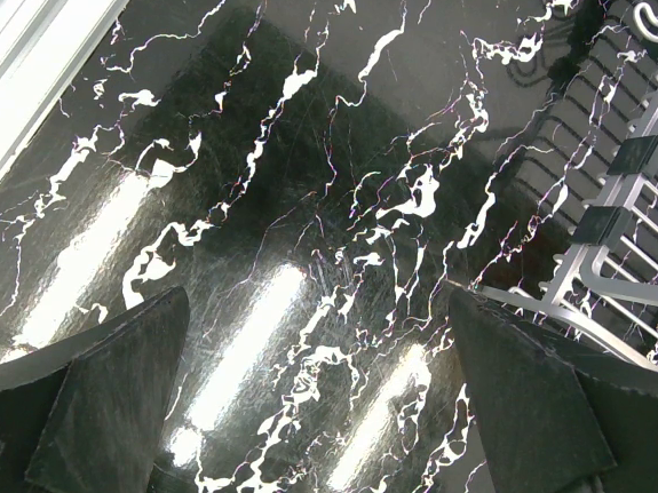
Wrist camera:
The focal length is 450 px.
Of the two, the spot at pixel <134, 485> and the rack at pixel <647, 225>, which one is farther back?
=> The rack at pixel <647, 225>.
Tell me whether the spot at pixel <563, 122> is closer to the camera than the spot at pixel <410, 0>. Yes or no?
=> No.
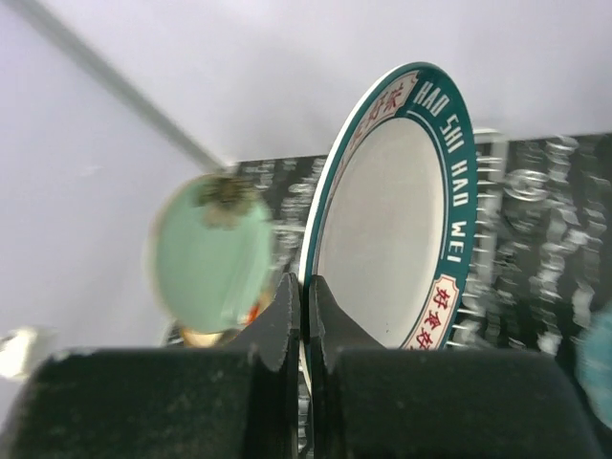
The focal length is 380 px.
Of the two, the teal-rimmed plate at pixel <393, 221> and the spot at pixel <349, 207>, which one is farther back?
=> The teal-rimmed plate at pixel <393, 221>.
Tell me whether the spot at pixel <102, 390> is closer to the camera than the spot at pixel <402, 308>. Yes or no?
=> Yes.
